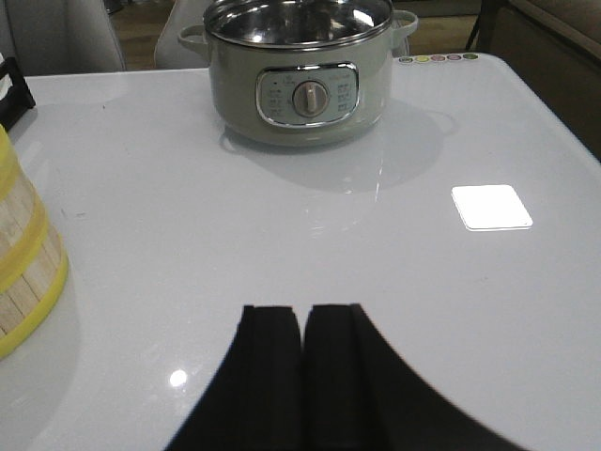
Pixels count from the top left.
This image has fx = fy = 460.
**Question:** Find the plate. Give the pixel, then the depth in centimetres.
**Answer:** I can't see the plate here.

